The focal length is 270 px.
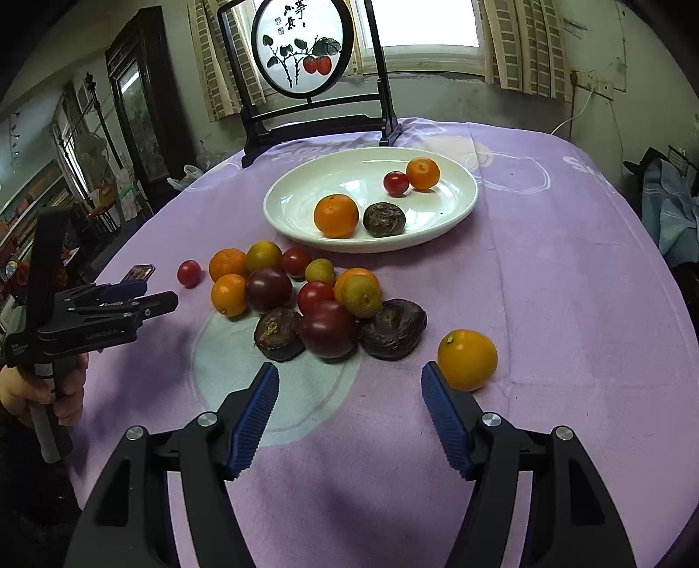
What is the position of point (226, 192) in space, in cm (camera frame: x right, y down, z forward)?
(-23.5, -19.7, 44.0)

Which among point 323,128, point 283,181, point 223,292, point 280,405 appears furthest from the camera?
point 323,128

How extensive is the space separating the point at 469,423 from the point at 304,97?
626mm

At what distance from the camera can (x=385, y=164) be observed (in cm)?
36.5

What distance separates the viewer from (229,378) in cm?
18.7

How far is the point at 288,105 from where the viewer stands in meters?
1.02

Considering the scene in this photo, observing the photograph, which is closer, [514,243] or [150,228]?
[514,243]

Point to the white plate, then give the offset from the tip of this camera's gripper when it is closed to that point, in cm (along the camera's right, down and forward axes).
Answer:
(297, 192), offset (-7.4, -18.0, 21.5)

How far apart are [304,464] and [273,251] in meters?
0.18

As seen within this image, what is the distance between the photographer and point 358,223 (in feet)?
0.91

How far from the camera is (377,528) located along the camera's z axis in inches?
4.16

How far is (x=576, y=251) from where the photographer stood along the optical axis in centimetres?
20.2

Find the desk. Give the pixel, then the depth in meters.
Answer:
(545, 306), 0.175 meters

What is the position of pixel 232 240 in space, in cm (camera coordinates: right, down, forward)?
(-15.3, -7.4, 32.0)

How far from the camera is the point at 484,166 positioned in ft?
1.11

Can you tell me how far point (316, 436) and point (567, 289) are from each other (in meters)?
0.23

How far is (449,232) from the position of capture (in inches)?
10.07

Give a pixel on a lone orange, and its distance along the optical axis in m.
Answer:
(467, 359), 0.133 m

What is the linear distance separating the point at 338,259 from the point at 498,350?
162mm

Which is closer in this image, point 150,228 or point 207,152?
point 150,228
